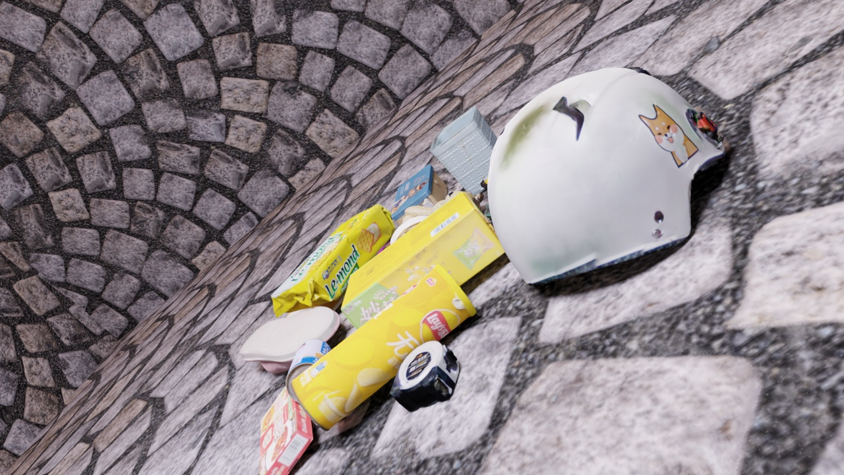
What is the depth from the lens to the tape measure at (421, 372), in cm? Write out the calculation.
Edge pixels: (449, 348), (404, 408)
Real span parallel to the image plane ≈ 7.7 cm
Span in the image = √((449 − 404)² + (408 − 348)²) = 75 px
Focal length ≈ 610 px
Distance = focal length × real span ÷ span in the image = 610 × 7.7 ÷ 75 = 62.6 cm
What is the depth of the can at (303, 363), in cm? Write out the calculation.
Edge pixels: (325, 341), (291, 396)
Real span parallel to the image plane ≈ 8.7 cm
Span in the image = √((325 − 291)² + (396 − 341)²) = 65 px
Distance = focal length × real span ÷ span in the image = 610 × 8.7 ÷ 65 = 81.6 cm
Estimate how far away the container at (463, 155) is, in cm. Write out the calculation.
Edge pixels: (434, 138), (481, 190)
Real span parallel to the image plane ≈ 11.6 cm
Span in the image = √((481 − 434)² + (190 − 138)²) = 70 px
Distance = focal length × real span ÷ span in the image = 610 × 11.6 ÷ 70 = 101.1 cm
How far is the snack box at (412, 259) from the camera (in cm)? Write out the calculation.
Edge pixels: (349, 321), (486, 217)
Real span parallel to the image plane ≈ 22.7 cm
Span in the image = √((486 − 349)² + (321 − 217)²) = 172 px
Distance = focal length × real span ÷ span in the image = 610 × 22.7 ÷ 172 = 80.5 cm
